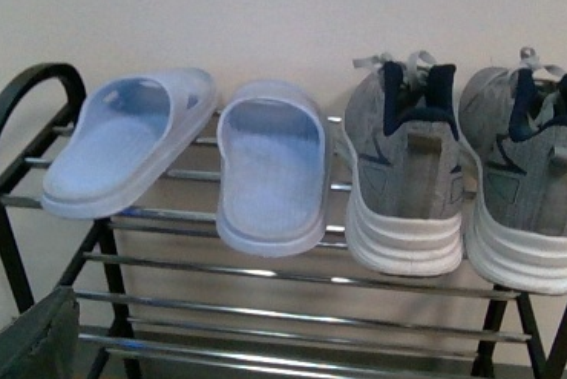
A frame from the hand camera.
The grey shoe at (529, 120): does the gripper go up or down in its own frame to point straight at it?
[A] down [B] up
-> [A] down
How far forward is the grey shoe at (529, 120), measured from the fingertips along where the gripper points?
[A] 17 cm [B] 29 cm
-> [B] 29 cm
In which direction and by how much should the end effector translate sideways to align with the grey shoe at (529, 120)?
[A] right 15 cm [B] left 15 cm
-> [A] right 15 cm
